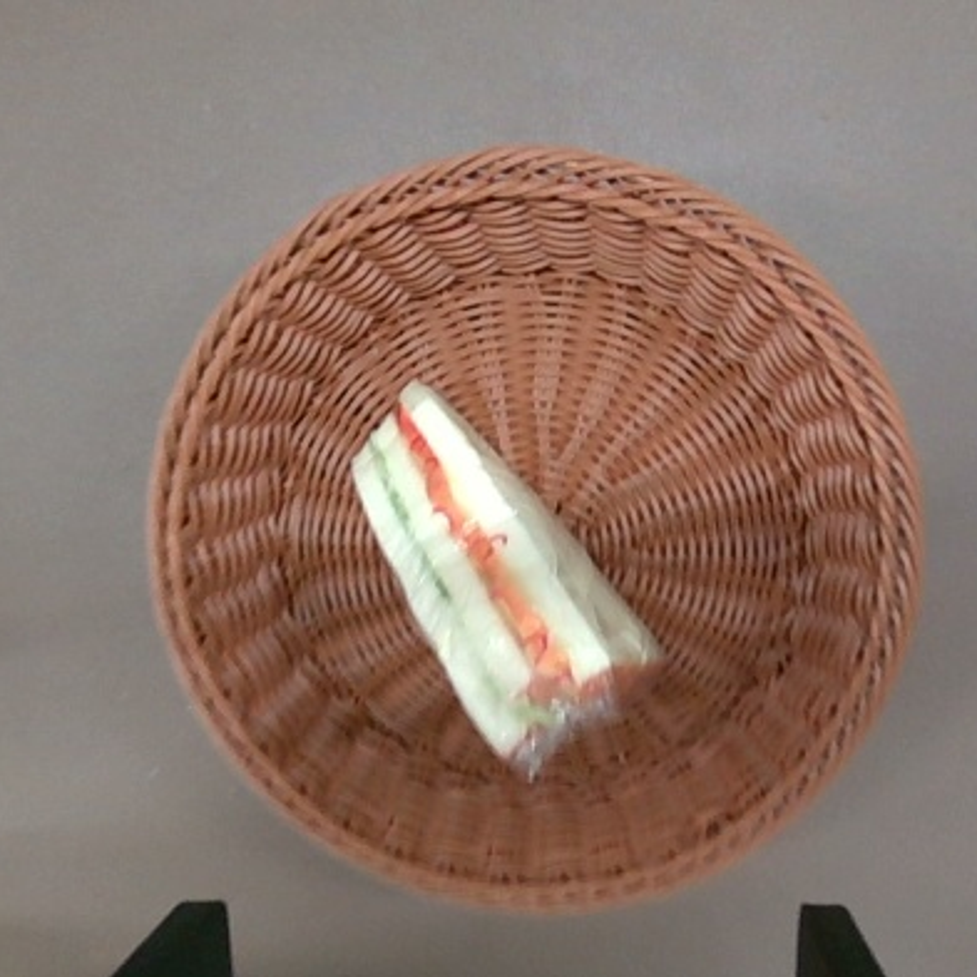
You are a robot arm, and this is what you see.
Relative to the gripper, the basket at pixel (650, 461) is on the right.
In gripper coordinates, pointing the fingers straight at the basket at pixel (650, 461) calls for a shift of 0.037 m to the right and 0.073 m up.
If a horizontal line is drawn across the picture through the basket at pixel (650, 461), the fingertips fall below it.
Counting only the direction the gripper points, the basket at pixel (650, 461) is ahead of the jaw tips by 0.246 m.
